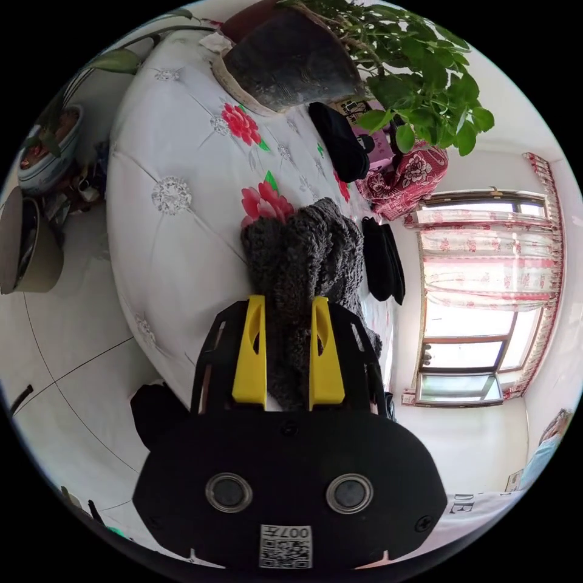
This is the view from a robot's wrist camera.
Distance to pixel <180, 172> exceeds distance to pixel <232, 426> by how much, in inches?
2.2 inches

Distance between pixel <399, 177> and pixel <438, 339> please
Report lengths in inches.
81.0 inches

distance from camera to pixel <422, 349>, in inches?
73.2 inches

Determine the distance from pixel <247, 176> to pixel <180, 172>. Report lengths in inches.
3.2 inches

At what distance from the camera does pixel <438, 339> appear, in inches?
66.2 inches

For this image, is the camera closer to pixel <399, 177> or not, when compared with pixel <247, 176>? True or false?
false

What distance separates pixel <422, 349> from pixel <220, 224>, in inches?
103.4 inches

